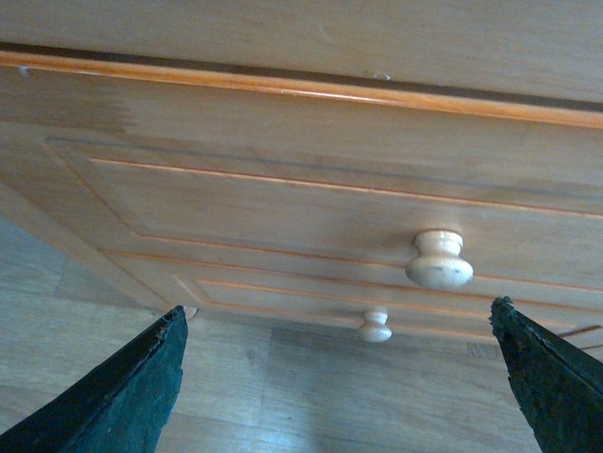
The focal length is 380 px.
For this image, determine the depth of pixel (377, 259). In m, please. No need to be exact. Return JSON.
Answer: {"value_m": 0.18}
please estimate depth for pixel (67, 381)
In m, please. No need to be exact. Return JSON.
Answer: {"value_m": 0.44}
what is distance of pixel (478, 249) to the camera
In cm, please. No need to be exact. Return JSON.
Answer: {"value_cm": 15}
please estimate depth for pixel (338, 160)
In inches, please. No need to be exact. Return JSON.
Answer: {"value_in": 4}
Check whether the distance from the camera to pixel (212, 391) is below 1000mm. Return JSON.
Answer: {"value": true}
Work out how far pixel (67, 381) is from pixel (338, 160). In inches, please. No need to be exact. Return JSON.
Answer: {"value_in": 19}
